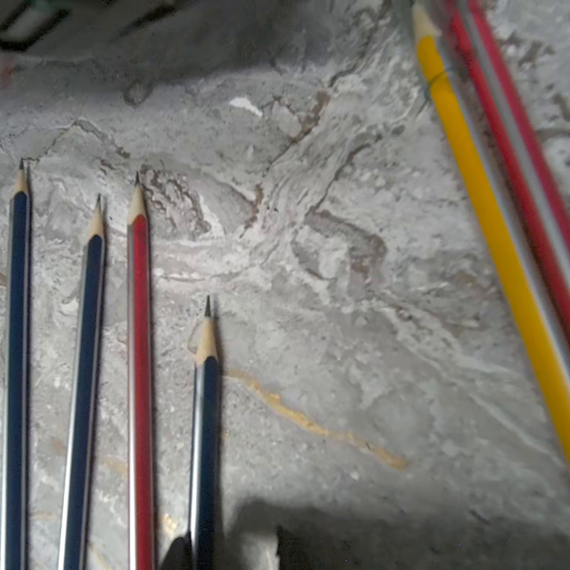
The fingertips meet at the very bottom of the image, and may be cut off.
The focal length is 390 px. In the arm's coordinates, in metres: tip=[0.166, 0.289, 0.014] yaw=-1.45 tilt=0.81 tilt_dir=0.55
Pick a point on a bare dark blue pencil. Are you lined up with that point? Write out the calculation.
Bare dark blue pencil: at (207, 421)
Spot straight below the gripper: (254, 554)
Offset right in the picture ≈ -0.012 m
Offset up in the picture ≈ 0.032 m
Picture right, in the arm's axes = (cos(yaw), sin(yaw)) = (cos(-1.45), sin(-1.45)) = (0.121, -0.993)
Picture up, in the arm's axes = (-sin(yaw), cos(yaw)) = (0.993, 0.121)
Move = offset right · picture right + offset up · picture up = -0.012 · (0.121, -0.993) + 0.032 · (0.993, 0.121) = (0.030, 0.016) m
Goal = tip + move = (0.166, 0.289) + (0.030, 0.016) = (0.196, 0.305) m
Length of the move = √(0.030² + 0.016²) = 0.034 m
Lined up (within 0.02 m)? 0.034 ≥ 0.02, so no
